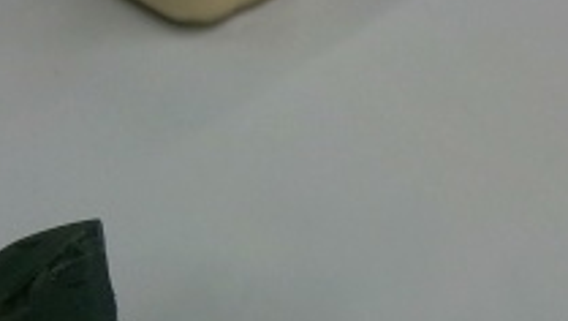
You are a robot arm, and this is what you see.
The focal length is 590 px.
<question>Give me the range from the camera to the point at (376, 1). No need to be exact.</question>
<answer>Approx. 319 mm</answer>
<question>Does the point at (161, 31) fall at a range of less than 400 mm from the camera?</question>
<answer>Yes</answer>
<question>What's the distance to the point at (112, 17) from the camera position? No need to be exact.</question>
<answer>Approx. 295 mm</answer>
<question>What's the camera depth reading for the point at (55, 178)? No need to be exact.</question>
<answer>Approx. 223 mm</answer>
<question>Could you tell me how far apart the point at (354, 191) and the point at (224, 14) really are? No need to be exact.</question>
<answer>Approx. 115 mm</answer>
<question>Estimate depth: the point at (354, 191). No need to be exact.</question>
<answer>Approx. 224 mm</answer>
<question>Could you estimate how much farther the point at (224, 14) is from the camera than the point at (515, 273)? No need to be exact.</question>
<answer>Approx. 88 mm</answer>
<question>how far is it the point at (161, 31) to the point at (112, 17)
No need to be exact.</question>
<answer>Approx. 25 mm</answer>
